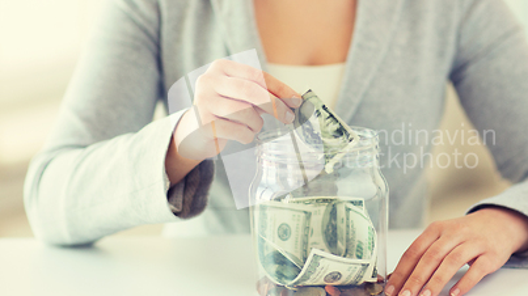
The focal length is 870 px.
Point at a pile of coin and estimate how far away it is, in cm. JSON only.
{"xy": [319, 294], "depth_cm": 80.5}
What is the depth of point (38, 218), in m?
1.014
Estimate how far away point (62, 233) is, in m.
0.995
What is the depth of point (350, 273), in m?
0.796
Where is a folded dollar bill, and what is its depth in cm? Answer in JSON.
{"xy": [324, 130], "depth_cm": 79.6}
